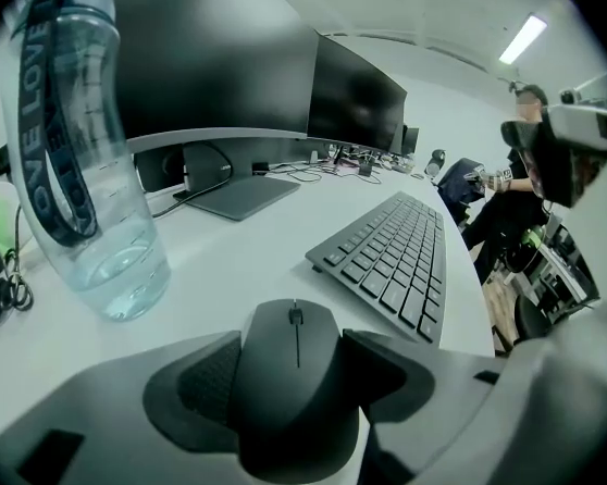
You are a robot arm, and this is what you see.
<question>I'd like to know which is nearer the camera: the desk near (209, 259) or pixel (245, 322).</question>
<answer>pixel (245, 322)</answer>
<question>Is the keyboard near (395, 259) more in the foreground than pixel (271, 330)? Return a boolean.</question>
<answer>False</answer>
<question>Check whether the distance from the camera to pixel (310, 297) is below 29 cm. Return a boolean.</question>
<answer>True</answer>
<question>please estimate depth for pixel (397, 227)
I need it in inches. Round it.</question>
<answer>It's roughly 9 in from the lens.</answer>
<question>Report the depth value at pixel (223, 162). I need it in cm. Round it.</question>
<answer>That's 29 cm.</answer>
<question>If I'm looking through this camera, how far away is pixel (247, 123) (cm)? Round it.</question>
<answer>The depth is 24 cm.</answer>
